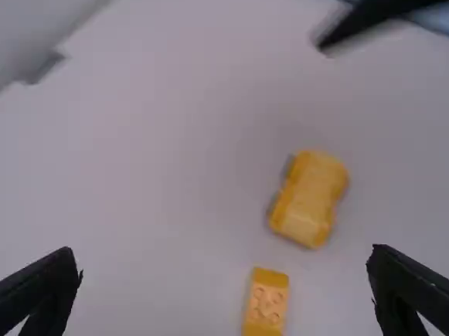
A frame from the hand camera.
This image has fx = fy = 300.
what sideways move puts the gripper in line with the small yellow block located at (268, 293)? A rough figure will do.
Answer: Right 4 cm
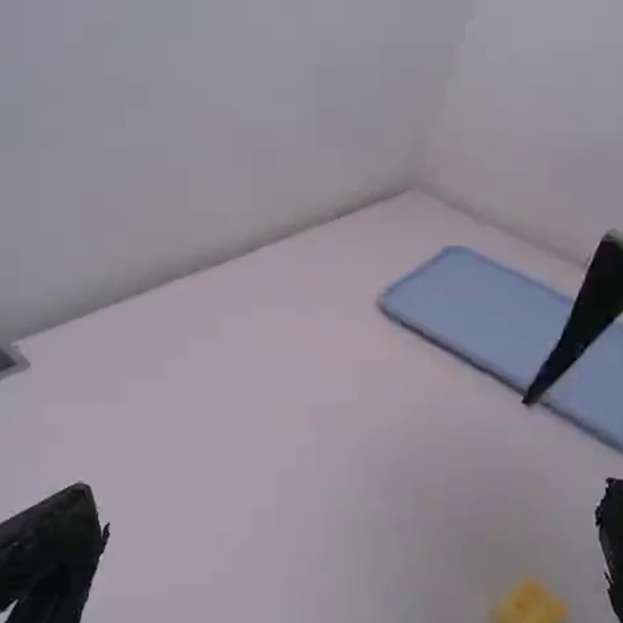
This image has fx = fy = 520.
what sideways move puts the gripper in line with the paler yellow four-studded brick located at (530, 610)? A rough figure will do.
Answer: Right 11 cm
